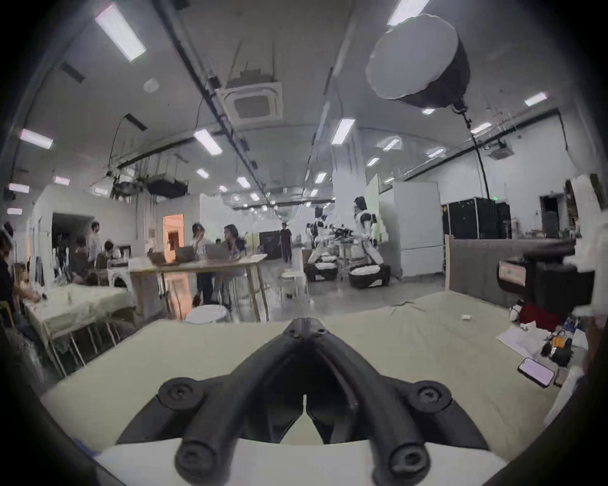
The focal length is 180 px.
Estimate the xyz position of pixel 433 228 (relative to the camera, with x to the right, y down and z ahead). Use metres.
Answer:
(2.362, -0.272, 2.769)

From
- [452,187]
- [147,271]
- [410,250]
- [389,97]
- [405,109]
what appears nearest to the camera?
[389,97]

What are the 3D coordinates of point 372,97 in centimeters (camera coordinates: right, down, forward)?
(200.1, -432.6, 395.2)

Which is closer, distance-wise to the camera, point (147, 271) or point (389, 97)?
point (389, 97)

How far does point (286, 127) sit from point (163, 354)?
6.791 m

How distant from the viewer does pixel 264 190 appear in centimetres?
866.5

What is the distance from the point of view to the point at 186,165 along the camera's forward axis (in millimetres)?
7093

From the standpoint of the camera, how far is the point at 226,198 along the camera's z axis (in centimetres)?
847.8

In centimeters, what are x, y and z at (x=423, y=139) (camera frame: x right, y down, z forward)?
(515.3, -453.3, 585.8)

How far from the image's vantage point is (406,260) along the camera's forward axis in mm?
2848

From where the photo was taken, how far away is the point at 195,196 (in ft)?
19.988

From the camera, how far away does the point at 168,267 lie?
1587mm

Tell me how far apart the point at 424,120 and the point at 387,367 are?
770.5cm

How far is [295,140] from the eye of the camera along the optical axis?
6369 mm

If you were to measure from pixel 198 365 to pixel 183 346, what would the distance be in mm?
195

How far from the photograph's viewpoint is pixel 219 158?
6860 millimetres

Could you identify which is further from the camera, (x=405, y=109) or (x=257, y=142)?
(x=257, y=142)

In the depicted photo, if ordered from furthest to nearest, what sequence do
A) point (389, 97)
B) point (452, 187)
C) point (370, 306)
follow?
1. point (452, 187)
2. point (370, 306)
3. point (389, 97)

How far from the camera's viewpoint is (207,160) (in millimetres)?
6870

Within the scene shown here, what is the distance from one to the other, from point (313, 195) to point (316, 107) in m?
4.542

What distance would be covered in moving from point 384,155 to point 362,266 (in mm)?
6890

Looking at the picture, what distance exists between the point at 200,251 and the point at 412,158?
9.584 m

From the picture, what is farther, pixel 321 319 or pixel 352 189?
pixel 352 189
